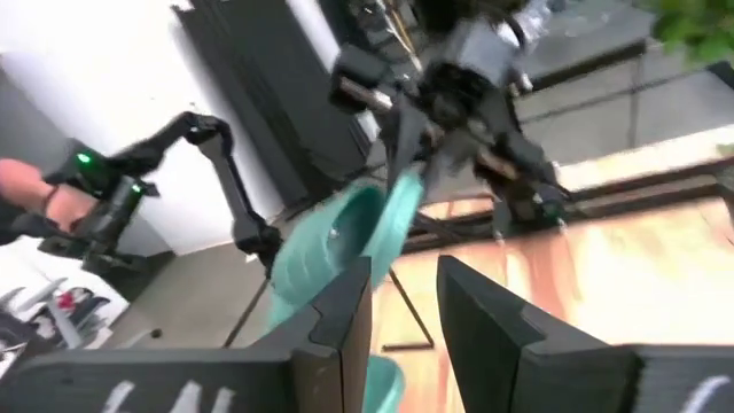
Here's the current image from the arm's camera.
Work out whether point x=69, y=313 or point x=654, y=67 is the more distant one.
That would be point x=654, y=67.
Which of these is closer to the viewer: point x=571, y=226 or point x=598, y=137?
Point x=571, y=226 is the nearer one.
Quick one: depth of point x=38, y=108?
2.92 metres.
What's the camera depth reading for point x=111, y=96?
It's about 2.85 metres away.
